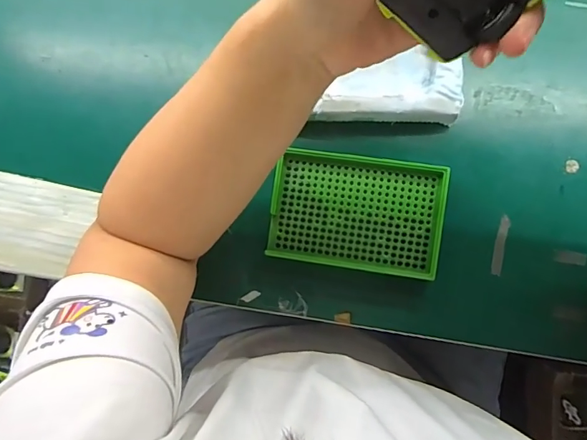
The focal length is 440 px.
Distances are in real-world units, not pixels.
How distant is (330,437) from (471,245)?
193 millimetres

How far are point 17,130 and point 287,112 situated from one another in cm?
36.3

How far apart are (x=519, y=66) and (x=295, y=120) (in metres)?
0.229

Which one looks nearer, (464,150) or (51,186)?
(464,150)

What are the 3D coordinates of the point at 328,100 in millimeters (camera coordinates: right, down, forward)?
(28, -97, 352)

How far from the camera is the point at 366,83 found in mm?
364

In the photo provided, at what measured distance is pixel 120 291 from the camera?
0.867 feet

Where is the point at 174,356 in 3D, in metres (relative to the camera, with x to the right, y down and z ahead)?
(-0.075, 0.086, 0.275)

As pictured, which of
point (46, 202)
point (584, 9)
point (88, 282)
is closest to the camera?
point (88, 282)

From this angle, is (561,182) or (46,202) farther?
(46,202)

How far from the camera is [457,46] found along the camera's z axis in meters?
0.196

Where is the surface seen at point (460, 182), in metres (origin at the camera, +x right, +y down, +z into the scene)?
(0.141, -0.032, 0.369)

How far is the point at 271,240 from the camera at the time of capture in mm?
369

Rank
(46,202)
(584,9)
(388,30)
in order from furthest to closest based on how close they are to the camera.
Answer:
(46,202)
(584,9)
(388,30)

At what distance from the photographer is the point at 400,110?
1.126ft

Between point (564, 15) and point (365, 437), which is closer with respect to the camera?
point (365, 437)

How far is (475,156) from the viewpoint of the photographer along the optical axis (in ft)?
1.198

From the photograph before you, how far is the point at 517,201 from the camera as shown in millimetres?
357

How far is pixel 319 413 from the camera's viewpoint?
0.285 m

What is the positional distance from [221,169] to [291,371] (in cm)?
17.3

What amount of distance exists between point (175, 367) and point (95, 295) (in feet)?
0.218

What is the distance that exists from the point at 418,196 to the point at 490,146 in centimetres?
7.4

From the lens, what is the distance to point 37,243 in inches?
16.31
